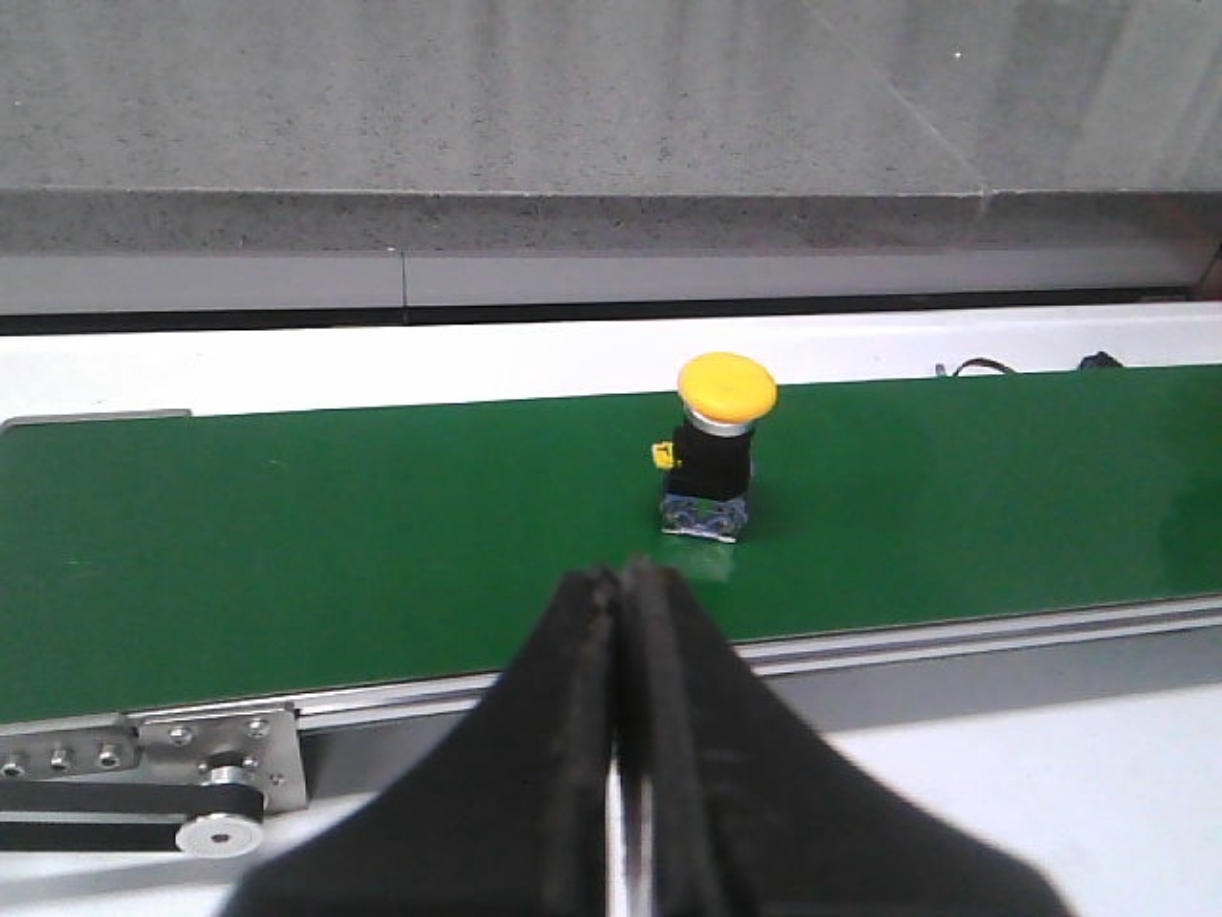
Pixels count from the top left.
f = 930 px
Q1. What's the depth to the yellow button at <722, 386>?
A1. 356 mm

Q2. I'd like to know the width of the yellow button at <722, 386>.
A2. 37 mm

